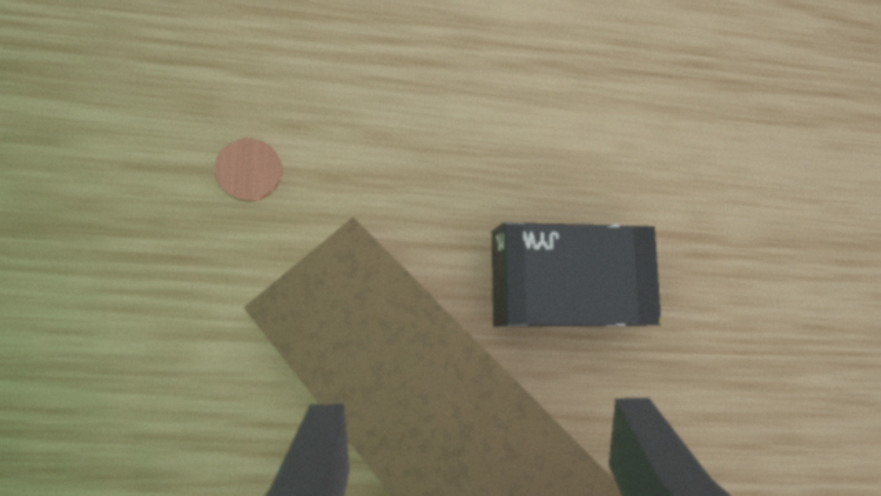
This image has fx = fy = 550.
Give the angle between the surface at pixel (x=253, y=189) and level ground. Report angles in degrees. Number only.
0
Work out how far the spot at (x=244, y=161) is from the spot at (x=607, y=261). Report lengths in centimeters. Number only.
13.3
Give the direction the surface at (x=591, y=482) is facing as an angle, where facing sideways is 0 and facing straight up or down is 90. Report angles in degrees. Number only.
68
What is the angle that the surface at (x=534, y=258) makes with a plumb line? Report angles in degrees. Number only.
90
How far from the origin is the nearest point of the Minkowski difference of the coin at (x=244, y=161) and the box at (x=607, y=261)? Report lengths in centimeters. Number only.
7.9
